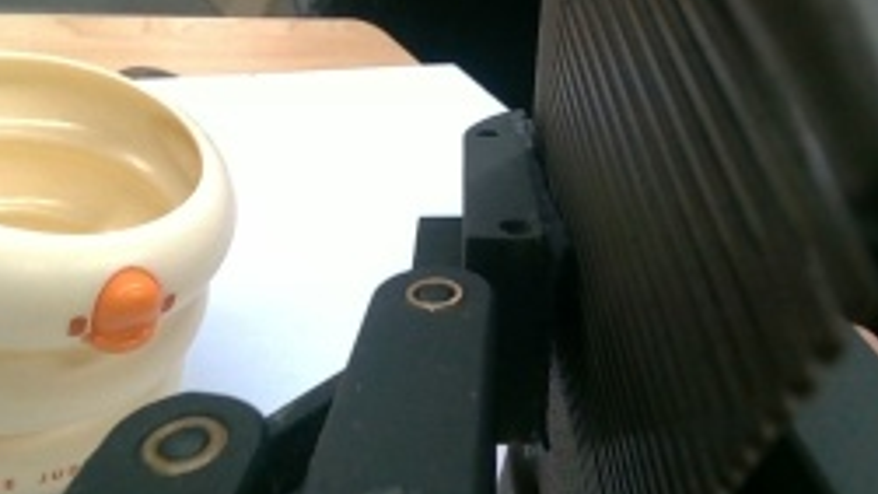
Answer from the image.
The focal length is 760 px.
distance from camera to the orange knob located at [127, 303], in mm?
179
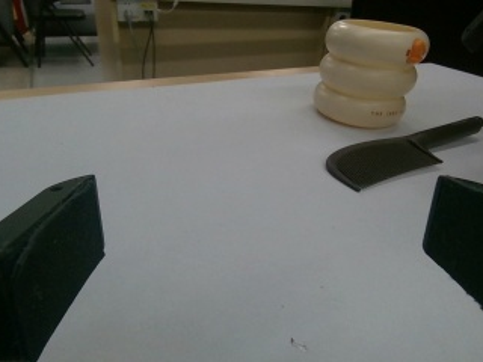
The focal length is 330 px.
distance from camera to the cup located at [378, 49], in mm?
310
